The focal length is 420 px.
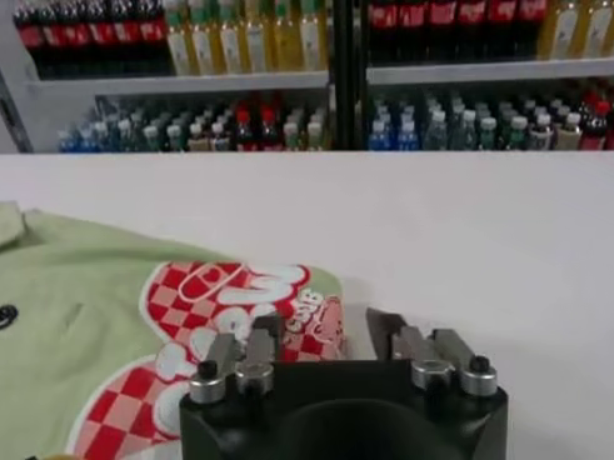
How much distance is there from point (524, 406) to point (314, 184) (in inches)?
10.37

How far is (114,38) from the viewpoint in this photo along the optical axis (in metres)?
1.144

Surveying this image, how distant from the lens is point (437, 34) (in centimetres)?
103.9

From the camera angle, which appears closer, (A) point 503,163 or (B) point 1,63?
(A) point 503,163

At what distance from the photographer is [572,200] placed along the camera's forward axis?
348 millimetres

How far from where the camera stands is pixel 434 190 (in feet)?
1.242

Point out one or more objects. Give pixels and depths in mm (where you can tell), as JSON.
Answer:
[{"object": "shirt", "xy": [53, 350]}, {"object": "logo", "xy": [228, 306], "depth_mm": 234}]

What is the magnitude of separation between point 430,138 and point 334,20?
16.26 inches

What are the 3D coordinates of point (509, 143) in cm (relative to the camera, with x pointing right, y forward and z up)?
(55.6, 112.0, 23.8)

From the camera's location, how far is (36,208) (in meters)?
0.408

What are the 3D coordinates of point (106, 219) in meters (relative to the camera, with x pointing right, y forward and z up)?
(-0.180, 0.379, 0.009)

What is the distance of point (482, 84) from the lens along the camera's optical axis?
127.0 centimetres

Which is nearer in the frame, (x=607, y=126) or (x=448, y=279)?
(x=448, y=279)

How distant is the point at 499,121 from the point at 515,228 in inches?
38.21

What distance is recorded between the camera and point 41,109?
130.6cm

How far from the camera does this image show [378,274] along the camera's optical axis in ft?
0.948

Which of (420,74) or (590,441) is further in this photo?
(420,74)

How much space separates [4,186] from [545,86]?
4.522ft
